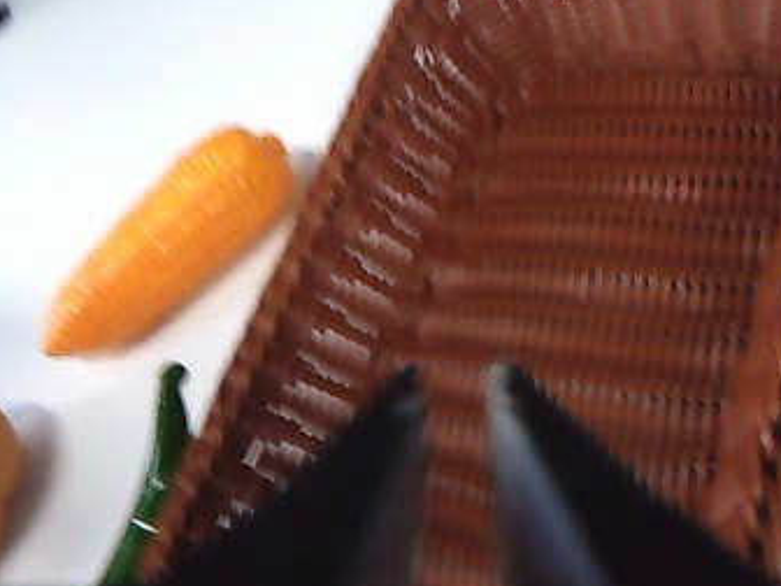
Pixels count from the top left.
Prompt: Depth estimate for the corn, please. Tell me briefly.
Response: Approximately 17.5 inches.

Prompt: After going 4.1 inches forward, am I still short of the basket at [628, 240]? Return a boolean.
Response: true

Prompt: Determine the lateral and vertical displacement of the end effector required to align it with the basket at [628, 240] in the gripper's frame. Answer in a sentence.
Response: You'd move 2.5 inches to the right and 3.4 inches down.

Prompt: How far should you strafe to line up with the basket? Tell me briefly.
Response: Approximately 2.5 inches to the right.

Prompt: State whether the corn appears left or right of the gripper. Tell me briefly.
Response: Easy: left.

